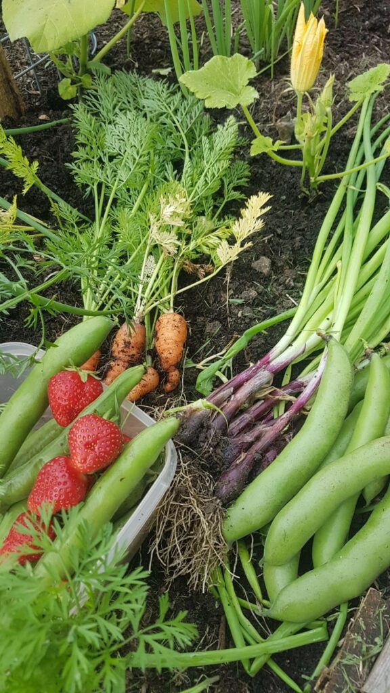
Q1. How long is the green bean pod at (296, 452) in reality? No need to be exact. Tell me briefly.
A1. Roughly 0.14 m.

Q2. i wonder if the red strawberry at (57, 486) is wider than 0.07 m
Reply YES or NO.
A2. NO

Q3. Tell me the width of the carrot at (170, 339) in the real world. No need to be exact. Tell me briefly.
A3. Close to 0.02 m.

